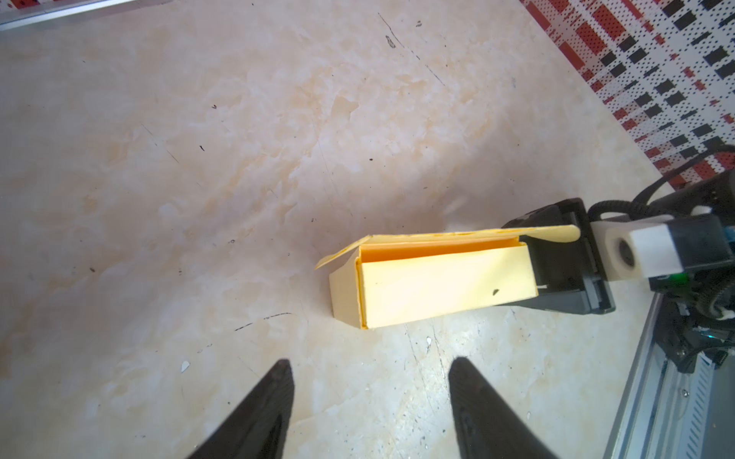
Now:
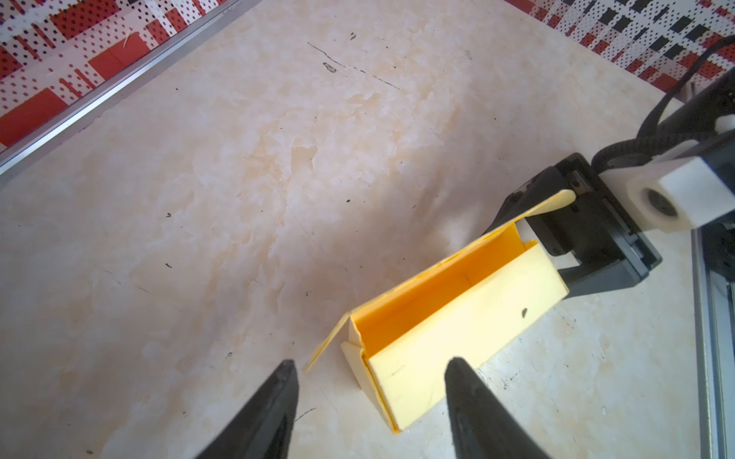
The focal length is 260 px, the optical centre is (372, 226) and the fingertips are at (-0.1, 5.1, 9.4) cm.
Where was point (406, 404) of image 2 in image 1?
[377, 314]
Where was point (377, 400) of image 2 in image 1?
[356, 299]
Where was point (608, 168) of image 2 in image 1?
[599, 219]
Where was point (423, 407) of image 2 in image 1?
[390, 322]
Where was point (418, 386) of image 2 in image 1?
[390, 308]
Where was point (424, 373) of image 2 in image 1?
[400, 300]
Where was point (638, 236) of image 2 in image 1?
[603, 281]
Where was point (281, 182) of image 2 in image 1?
[319, 120]
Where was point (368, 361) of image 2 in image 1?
[361, 266]
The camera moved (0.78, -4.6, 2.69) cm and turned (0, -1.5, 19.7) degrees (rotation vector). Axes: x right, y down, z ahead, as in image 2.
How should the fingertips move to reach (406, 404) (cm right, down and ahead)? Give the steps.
Same point in image 1: (377, 314)
Lens distortion: small
Without the rotation = (377, 314) rotated by (0, 1.5, -19.7) degrees = (413, 306)
Shift in y = 306 - 404 = -98 px
Pixels from centre = 306 - 226 = 80 px
Depth = (focal length * move down - pixels from centre * move ahead) / shift = (260 * (-4.6) - 80 * 2.69) / (-98) = (-1196 - 215.2) / (-98) = -1411.2 / (-98) = 14.4 cm
Right of the camera ~ 1.9 cm
Down from the camera ~ 9.2 cm
Offset = (right, down, depth) - fingertips = (1.9, 9.2, 14.4) - (-0.1, 5.1, 9.4) = (2.0, 4.1, 5.0) cm
If I closed now, would that point be between the fingertips? no
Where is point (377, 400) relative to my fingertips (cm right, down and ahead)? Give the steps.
Same point in image 1: (356, 299)
Lens distortion: small
Without the rotation = (356, 299) rotated by (0, 1.5, -19.7) degrees = (388, 299)
Shift in y = 299 - 400 = -101 px
Pixels from centre = 299 - 226 = 73 px
Depth = (focal length * move down - pixels from centre * move ahead) / shift = (260 * (-4.6) - 73 * 2.69) / (-101) = (-1196 - 196.37) / (-101) = -1392.37 / (-101) = 13.8 cm
Right of the camera ~ 0.2 cm
Down from the camera ~ 8.6 cm
Offset = (right, down, depth) - fingertips = (0.2, 8.6, 13.8) - (-0.1, 5.1, 9.4) = (0.3, 3.5, 4.4) cm
If I closed now, would that point be between the fingertips? no
